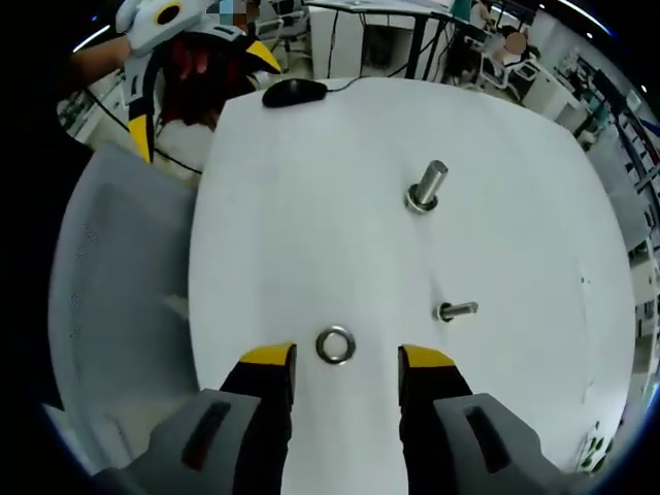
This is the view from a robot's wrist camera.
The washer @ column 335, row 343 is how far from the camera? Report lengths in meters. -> approximately 0.183 meters
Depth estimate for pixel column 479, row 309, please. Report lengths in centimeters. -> approximately 18.9 centimeters
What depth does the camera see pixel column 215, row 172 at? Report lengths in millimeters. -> approximately 252 millimeters
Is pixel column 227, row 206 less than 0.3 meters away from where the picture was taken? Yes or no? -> yes
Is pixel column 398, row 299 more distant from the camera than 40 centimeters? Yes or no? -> no
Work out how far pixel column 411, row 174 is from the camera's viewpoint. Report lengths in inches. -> approximately 9.6 inches
